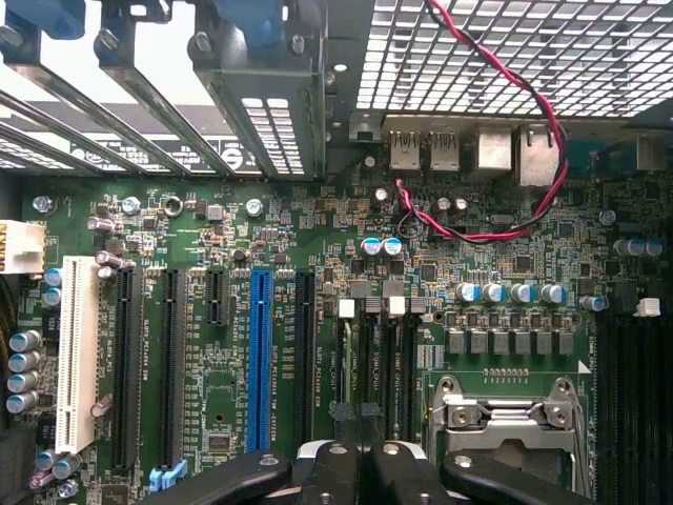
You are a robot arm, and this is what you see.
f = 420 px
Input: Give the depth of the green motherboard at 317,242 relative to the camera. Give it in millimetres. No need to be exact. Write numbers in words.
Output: One hundred ninety-eight millimetres
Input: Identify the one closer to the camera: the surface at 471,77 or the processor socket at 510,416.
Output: The surface at 471,77
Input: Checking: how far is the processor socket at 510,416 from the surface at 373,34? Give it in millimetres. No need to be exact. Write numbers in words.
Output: One hundred seventy-two millimetres
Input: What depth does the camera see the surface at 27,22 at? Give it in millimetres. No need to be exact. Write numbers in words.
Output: Eighty-eight millimetres
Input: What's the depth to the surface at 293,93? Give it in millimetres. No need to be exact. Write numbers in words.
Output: Ninety-nine millimetres
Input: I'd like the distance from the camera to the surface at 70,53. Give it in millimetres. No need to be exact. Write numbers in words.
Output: Ninety-one millimetres
